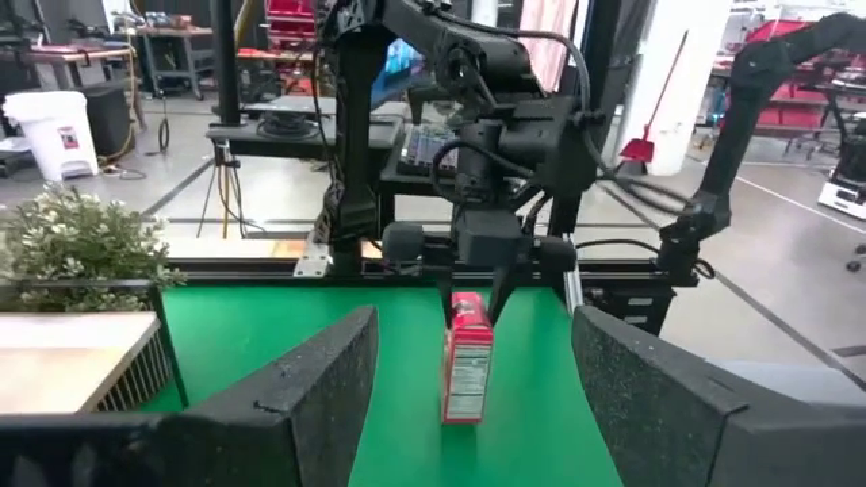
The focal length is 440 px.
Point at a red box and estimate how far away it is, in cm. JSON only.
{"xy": [470, 333], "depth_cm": 42.7}
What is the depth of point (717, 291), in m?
2.58
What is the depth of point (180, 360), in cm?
55.3
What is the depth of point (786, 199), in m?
4.17
